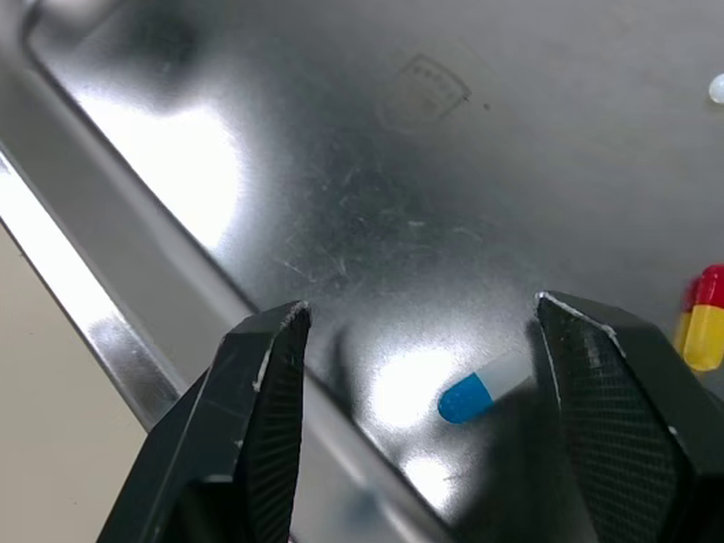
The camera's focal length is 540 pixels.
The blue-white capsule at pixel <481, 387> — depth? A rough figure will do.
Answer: approximately 4 in
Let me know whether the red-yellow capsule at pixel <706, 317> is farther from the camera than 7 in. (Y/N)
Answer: N
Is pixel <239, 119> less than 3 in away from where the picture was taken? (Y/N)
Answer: N
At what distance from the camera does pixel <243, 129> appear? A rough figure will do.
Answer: approximately 6 in
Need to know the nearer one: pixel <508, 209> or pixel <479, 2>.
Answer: pixel <508, 209>
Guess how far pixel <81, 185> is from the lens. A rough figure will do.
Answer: approximately 6 in
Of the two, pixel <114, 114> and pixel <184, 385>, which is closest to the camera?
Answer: pixel <184, 385>
